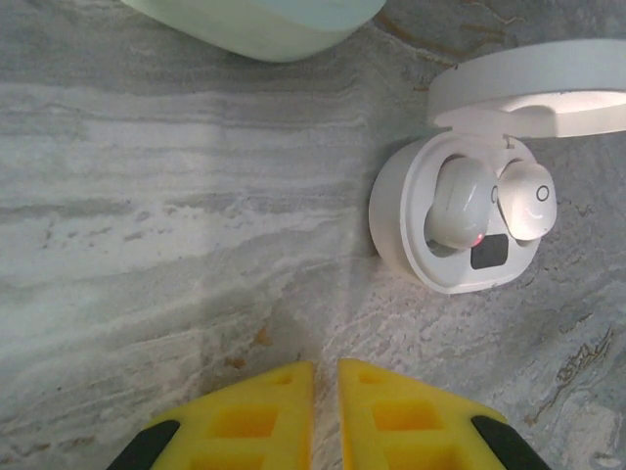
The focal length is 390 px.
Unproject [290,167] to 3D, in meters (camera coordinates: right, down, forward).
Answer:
(-0.006, -0.015, 0.088)

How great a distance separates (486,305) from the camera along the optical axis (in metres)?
0.130

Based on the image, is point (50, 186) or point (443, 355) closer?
point (50, 186)

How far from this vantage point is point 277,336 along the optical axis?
0.089m

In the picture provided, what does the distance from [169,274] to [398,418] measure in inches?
2.03

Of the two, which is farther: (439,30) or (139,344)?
(439,30)

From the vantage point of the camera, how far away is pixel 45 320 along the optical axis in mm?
65

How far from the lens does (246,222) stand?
8.3 centimetres

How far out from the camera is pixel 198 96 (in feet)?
0.250

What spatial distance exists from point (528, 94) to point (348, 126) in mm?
42

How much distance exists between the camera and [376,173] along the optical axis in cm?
10.1

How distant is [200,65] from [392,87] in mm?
51

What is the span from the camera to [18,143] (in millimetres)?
62

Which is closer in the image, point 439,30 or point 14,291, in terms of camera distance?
point 14,291

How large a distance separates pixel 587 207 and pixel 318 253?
0.136 meters

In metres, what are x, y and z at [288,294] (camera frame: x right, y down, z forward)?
(-0.007, 0.014, 0.090)

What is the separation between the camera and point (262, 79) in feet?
0.272

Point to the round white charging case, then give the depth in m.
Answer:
[391, 210], 0.090 m
